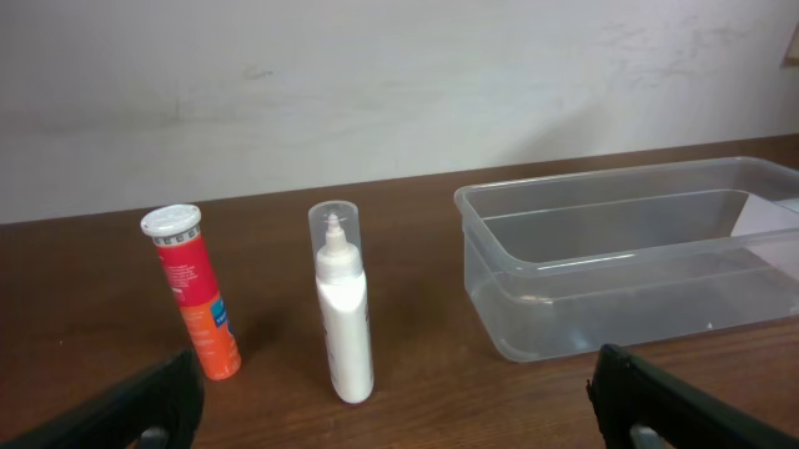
> On the horizontal interval spanning the centers of the white cap at pixel [170, 220] and the white bottle at pixel [340, 267], which end, left or right, is the white cap at pixel [170, 220] at?
left
> Which half of the photo should I crop off to remove the white cap at pixel [170, 220], right or left?
left
> If the photo were rotated a quarter turn counterclockwise, would the container at pixel [628, 256] end up nearer the bottom or top?
top
